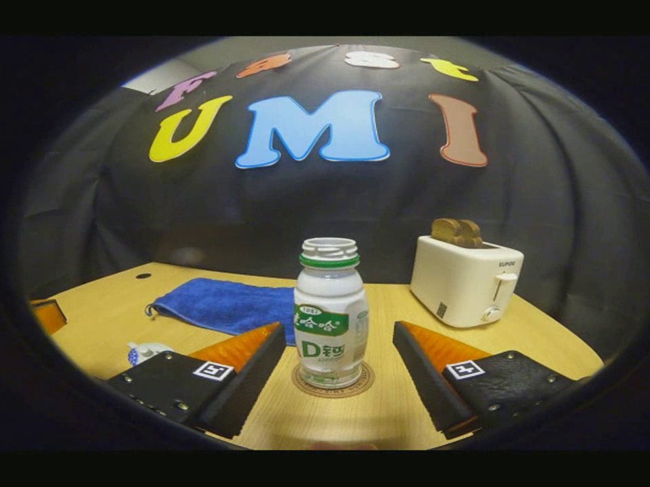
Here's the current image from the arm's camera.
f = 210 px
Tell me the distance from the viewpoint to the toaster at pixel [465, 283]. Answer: The camera is 23.2 cm from the toaster at pixel [465, 283].
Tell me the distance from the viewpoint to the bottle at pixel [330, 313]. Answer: The camera is 13.5 cm from the bottle at pixel [330, 313].
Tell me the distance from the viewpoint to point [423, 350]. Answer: The camera is 9.0 cm from point [423, 350].
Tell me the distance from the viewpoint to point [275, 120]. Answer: The camera is 38.1 cm from point [275, 120].
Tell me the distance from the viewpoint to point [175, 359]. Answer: The camera is 5.9 cm from point [175, 359].
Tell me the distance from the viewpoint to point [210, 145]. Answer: The camera is 41.1 cm from point [210, 145].
